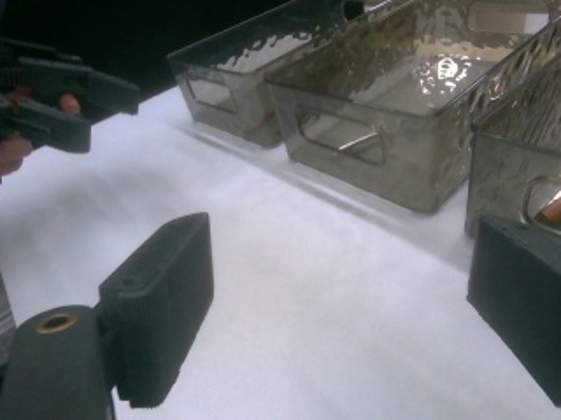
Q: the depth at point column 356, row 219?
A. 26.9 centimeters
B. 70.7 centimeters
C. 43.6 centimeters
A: A
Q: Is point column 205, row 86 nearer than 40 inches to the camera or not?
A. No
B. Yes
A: B
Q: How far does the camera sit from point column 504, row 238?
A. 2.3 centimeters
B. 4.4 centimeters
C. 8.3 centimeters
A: C
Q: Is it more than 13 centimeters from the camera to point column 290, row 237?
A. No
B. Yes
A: B
